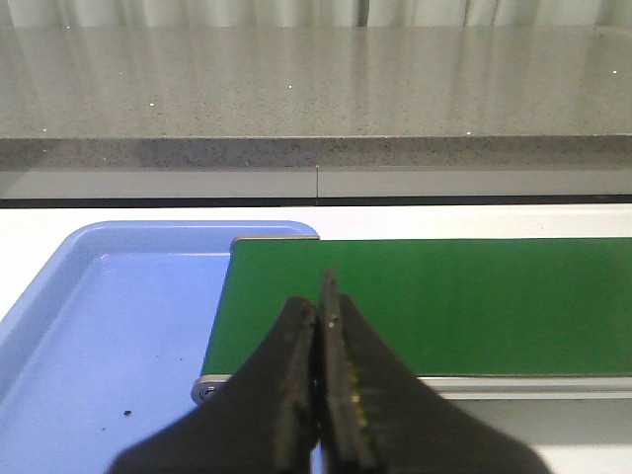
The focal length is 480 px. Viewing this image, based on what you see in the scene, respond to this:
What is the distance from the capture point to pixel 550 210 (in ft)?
1.940

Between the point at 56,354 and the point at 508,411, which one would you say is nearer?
the point at 508,411

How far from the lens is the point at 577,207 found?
59.7cm

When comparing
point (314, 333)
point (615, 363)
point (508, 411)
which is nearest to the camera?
point (314, 333)

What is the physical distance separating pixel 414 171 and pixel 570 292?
0.257 m

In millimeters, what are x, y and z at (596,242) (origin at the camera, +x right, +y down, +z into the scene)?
(243, 24, 423)

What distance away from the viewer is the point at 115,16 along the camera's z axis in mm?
1081

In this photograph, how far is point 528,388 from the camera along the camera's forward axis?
1.023 ft

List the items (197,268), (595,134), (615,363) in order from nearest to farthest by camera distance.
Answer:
(615,363) < (197,268) < (595,134)

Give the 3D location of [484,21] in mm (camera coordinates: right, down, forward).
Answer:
(384, -445, 1121)

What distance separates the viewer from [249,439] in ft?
0.207

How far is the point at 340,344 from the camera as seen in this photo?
89 millimetres

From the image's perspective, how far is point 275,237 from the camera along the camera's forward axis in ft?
1.436

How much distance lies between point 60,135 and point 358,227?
1.196ft

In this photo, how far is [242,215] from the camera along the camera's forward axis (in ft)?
1.948

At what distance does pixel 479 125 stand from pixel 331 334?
21.47 inches

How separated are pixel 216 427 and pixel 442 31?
1.103m

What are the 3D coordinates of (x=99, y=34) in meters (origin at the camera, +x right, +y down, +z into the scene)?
(-0.454, -0.378, 1.019)

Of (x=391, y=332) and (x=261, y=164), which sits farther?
(x=261, y=164)

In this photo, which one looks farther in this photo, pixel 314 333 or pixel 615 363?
pixel 615 363

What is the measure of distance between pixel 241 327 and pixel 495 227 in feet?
1.129

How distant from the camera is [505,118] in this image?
0.607 m

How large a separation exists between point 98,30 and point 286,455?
3.834 ft
